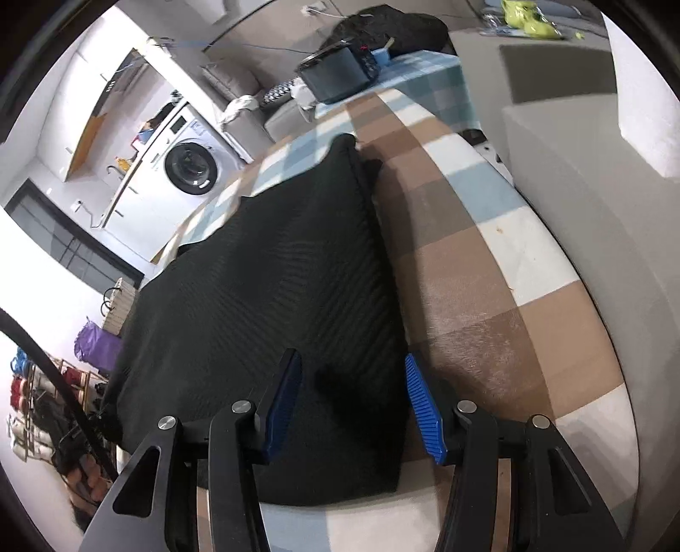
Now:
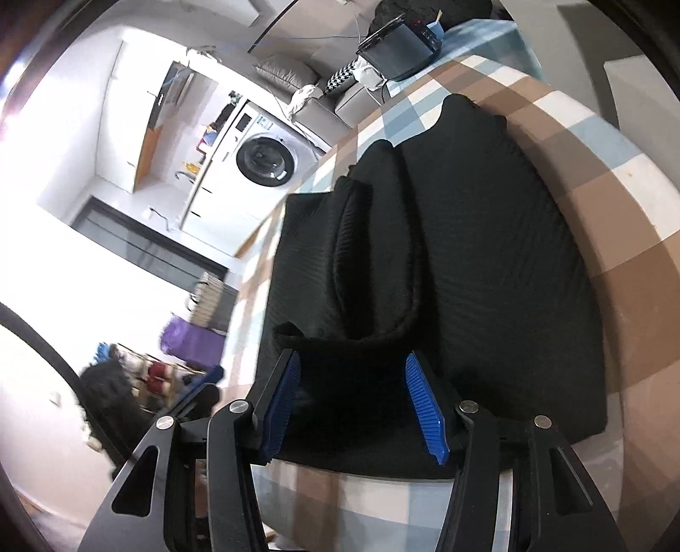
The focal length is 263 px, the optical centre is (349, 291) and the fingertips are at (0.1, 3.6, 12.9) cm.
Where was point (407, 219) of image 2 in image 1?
[258, 266]
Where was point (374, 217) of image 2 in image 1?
[236, 260]
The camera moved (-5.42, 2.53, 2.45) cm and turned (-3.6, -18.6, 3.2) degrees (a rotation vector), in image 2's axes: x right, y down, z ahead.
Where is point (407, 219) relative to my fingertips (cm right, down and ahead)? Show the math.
Match in image 1: (258, 266)
Lens distortion: too large to triangulate
Estimated depth ≈ 20.2 cm
Right of the camera ≈ 4.7 cm
Down from the camera ≈ -5.7 cm
From the fingertips = (right, down, depth) - fingertips = (4.7, -5.7, 20.2) - (0.1, 3.6, 12.9) = (4.6, -9.3, 7.3) cm
Would closing now pinch that exact spot? no
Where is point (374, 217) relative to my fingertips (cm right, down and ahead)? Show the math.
Match in image 1: (236, 260)
Lens distortion: too large to triangulate
Estimated depth ≈ 23.5 cm
Right of the camera ≈ 2.3 cm
Down from the camera ≈ -6.8 cm
From the fingertips = (right, down, depth) - fingertips = (2.3, -6.8, 23.5) - (0.1, 3.6, 12.9) = (2.2, -10.4, 10.6) cm
Would closing now pinch that exact spot? no
